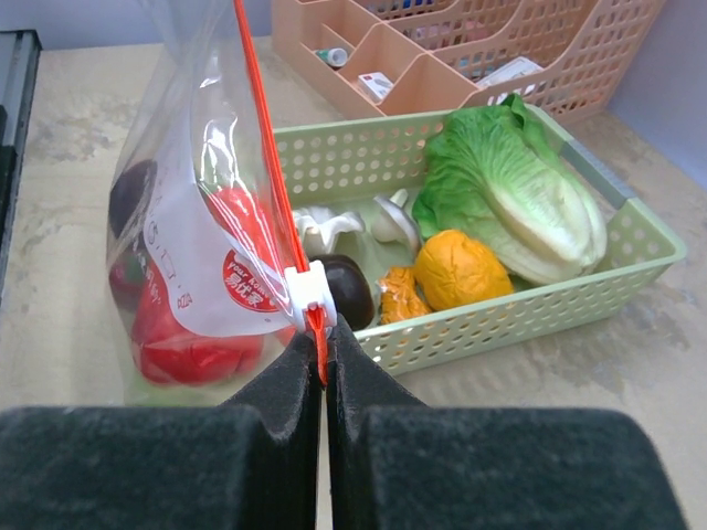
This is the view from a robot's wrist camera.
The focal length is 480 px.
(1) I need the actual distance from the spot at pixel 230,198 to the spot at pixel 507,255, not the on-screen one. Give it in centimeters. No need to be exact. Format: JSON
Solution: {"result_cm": 29}
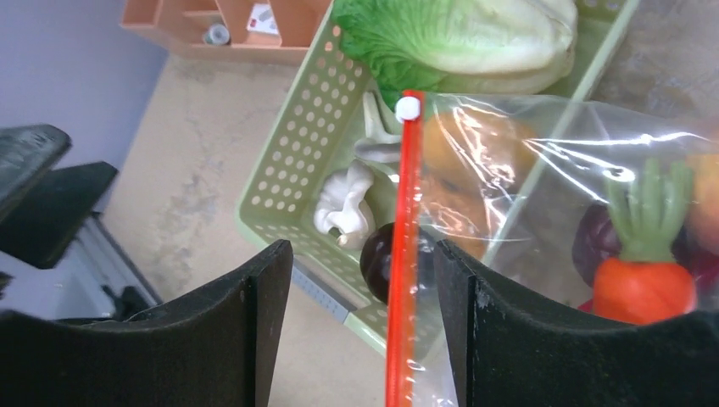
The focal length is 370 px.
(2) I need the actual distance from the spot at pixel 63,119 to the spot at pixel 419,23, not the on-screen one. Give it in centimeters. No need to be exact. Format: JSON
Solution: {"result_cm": 55}
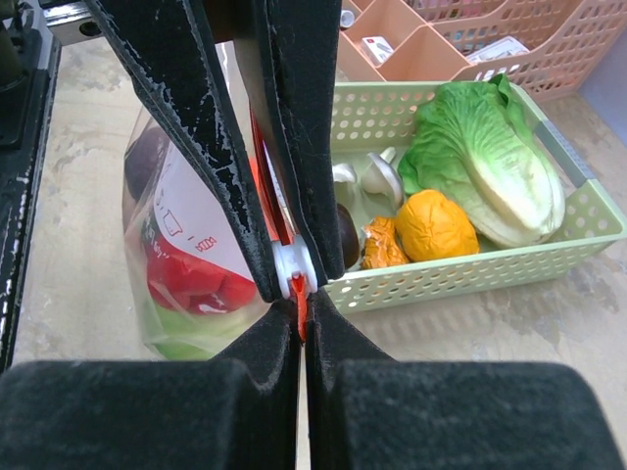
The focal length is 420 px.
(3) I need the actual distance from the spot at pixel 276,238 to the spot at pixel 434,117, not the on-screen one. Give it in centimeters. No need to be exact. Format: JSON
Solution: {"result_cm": 37}
